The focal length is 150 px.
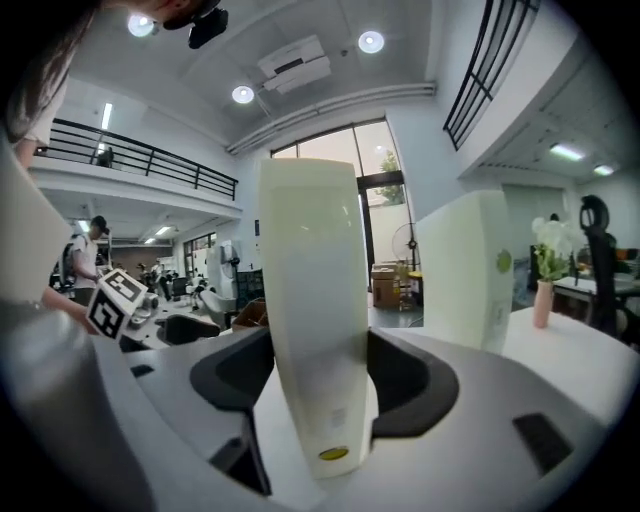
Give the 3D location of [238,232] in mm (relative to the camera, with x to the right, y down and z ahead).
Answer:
(-2485, -584, 4269)

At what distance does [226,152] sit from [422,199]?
5776 millimetres

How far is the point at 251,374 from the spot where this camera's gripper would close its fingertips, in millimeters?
53

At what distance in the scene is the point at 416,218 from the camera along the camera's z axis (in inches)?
107.22

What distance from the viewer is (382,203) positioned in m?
3.216

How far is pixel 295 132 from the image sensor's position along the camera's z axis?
3610 millimetres

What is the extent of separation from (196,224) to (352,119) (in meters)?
6.131

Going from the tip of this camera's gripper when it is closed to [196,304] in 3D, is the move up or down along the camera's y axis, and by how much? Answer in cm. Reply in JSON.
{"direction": "down", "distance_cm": 137.9}

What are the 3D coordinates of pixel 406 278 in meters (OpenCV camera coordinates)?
(1.541, 0.479, 2.435)

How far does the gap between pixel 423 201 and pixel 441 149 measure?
1.371 metres

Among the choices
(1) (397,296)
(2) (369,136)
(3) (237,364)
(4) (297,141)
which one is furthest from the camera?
(4) (297,141)

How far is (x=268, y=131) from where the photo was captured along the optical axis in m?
3.570

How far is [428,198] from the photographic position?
8.556ft

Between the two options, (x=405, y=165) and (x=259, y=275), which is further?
(x=259, y=275)

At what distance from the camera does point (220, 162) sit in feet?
12.321

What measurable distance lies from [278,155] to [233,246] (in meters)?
3.141

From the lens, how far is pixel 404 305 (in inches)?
88.88

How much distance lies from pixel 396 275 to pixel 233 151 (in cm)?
585.3

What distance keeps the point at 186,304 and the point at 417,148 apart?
7549 millimetres

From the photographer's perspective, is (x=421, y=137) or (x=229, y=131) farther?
(x=229, y=131)

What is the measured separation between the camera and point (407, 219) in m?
3.025

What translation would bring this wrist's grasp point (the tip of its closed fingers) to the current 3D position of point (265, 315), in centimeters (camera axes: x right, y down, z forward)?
(-16.5, 15.1, 33.6)

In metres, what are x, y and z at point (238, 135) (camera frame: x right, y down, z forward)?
(-2.841, -4.070, 4.116)

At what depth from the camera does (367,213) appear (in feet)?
10.902

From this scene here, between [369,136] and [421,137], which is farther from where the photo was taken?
[369,136]

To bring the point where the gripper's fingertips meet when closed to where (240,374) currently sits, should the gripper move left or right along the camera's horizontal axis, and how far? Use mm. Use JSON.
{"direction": "left", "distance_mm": 39}

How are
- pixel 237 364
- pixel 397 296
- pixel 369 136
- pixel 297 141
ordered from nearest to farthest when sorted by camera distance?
1. pixel 237 364
2. pixel 397 296
3. pixel 369 136
4. pixel 297 141
